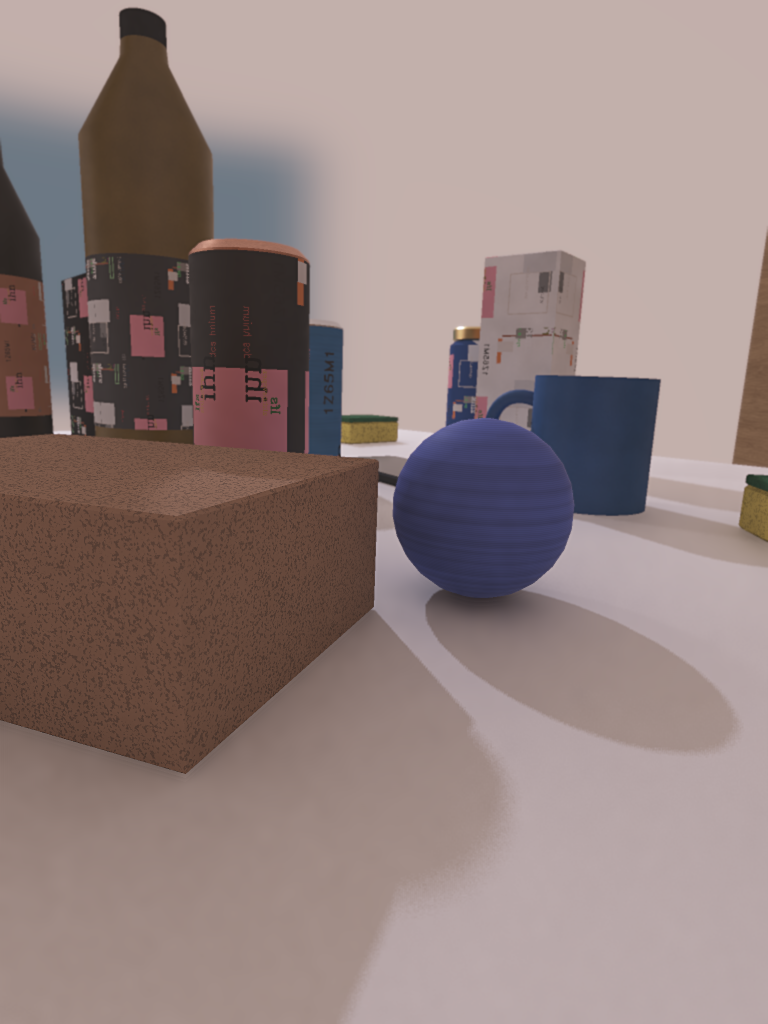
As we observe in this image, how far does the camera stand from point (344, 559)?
190mm

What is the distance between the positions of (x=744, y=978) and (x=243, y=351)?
246mm

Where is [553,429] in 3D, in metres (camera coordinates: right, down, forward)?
(0.109, -0.053, 0.403)

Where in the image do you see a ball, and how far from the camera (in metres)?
[483, 508], 0.202 metres

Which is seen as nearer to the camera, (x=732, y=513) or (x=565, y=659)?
(x=565, y=659)

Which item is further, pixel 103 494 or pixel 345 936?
pixel 103 494

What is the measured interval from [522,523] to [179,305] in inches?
12.80

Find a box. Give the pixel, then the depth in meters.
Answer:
(527,325), 0.613 meters

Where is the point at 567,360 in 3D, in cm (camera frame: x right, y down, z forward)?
(18.6, -15.3, 63.2)

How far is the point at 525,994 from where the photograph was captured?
8.3 cm

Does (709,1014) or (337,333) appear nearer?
(709,1014)

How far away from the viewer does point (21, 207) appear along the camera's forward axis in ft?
1.660

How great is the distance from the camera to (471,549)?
205 millimetres

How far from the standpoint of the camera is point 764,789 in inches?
5.02

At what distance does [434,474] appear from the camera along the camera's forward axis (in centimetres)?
21.0

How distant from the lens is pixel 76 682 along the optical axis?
5.14 inches

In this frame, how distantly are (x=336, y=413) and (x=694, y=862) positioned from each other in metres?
0.415

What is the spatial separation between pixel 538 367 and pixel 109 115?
406 mm

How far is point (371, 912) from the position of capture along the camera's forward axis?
0.095m
